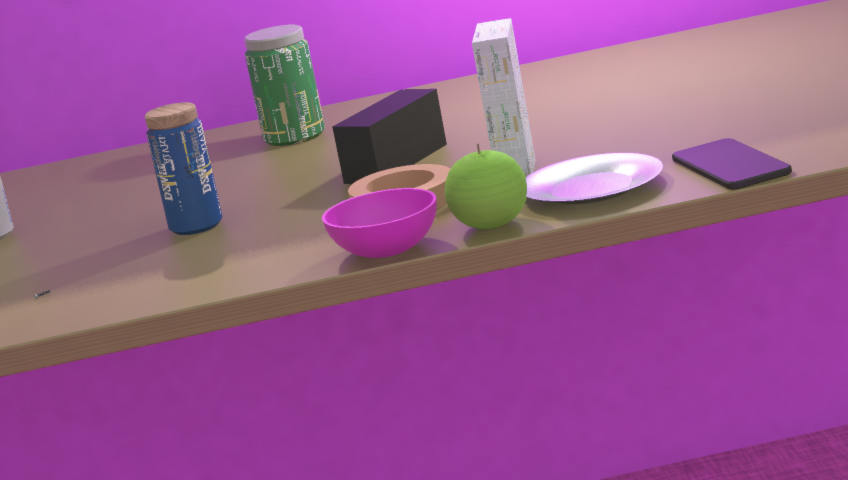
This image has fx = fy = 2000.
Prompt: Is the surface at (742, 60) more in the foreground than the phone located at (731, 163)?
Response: no

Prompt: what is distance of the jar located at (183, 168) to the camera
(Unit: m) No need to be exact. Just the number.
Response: 2.2

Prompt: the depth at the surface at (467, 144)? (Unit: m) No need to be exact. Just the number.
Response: 2.4

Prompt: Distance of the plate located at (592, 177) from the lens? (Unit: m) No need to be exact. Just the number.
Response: 2.1

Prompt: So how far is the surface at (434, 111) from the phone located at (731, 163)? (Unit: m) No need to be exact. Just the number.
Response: 0.4

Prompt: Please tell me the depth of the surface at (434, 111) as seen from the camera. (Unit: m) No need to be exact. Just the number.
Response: 2.3

